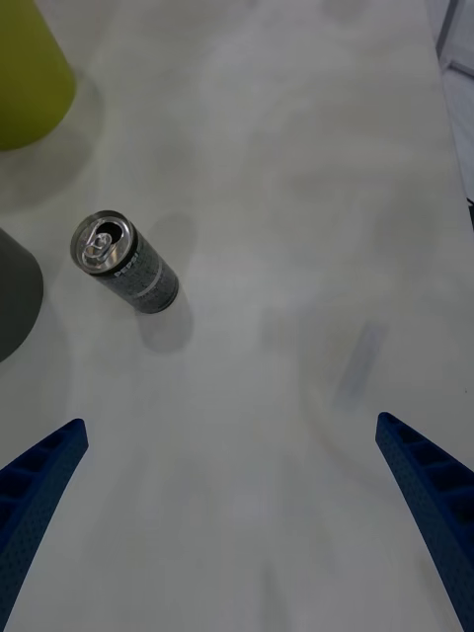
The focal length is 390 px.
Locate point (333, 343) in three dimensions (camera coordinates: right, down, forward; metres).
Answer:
(0.085, 0.022, 0.337)

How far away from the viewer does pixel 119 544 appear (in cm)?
32.6

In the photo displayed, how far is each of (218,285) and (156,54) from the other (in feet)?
1.090

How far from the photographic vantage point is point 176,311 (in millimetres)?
376

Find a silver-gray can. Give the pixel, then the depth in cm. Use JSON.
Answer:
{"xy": [122, 262], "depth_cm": 28.8}

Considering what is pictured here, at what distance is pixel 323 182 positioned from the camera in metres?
0.385

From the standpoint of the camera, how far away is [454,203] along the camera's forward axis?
351mm

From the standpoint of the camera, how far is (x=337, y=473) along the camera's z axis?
1.008 feet

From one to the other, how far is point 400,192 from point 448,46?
1132mm

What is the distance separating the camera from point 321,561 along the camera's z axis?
29.2 cm

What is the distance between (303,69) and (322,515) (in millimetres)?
452

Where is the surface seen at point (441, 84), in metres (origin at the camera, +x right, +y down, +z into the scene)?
(0.210, -0.238, 0.392)

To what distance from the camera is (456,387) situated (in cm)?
30.7

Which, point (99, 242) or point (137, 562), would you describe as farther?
point (137, 562)

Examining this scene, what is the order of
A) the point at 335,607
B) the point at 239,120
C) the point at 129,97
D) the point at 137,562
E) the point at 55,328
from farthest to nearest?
the point at 129,97, the point at 239,120, the point at 55,328, the point at 137,562, the point at 335,607

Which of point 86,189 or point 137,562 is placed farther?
point 86,189

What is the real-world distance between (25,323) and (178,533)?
0.253 metres

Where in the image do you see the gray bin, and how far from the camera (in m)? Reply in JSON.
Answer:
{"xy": [15, 297], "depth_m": 0.375}

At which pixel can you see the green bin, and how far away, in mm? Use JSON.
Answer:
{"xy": [28, 74], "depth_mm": 426}

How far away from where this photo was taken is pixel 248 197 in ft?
1.303
